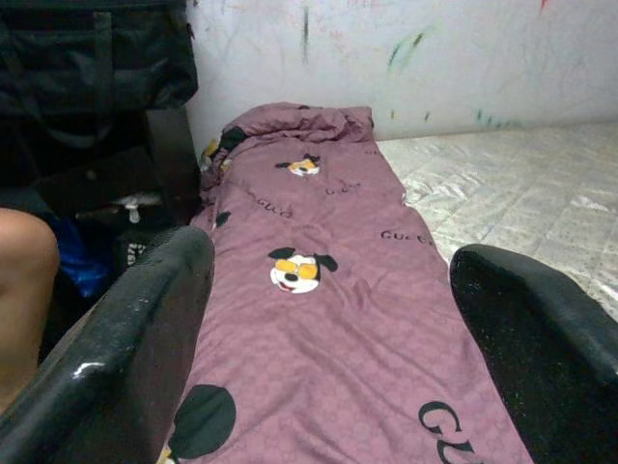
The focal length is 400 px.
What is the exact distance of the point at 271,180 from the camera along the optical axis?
1022mm

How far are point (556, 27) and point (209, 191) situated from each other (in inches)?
48.53

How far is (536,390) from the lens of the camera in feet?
0.23

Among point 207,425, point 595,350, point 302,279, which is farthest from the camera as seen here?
point 302,279

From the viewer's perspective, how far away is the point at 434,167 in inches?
43.85

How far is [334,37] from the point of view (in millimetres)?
1193

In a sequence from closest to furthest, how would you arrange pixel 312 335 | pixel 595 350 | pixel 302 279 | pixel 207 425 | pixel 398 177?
1. pixel 595 350
2. pixel 207 425
3. pixel 312 335
4. pixel 302 279
5. pixel 398 177

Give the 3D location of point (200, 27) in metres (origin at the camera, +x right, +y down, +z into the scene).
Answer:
(-0.320, -0.596, 1.145)

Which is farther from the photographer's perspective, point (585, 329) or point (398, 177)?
point (398, 177)

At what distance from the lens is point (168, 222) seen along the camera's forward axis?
105.4 cm

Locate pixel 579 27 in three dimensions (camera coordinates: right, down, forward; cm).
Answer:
(86.4, -64.9, 124.7)

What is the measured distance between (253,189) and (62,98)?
44.3cm

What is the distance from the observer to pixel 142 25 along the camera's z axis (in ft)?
2.62

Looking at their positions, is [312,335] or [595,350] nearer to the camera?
[595,350]

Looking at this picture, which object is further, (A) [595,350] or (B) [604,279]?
(B) [604,279]

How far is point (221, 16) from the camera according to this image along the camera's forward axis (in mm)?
1137

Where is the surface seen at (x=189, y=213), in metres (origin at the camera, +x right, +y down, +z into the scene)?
(-0.362, -0.054, 1.183)

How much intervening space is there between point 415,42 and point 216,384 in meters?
1.16

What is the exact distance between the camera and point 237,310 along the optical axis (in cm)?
62.9

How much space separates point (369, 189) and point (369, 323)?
437 millimetres

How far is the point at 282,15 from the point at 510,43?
73.3cm

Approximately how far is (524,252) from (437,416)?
434mm

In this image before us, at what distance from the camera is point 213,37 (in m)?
1.16
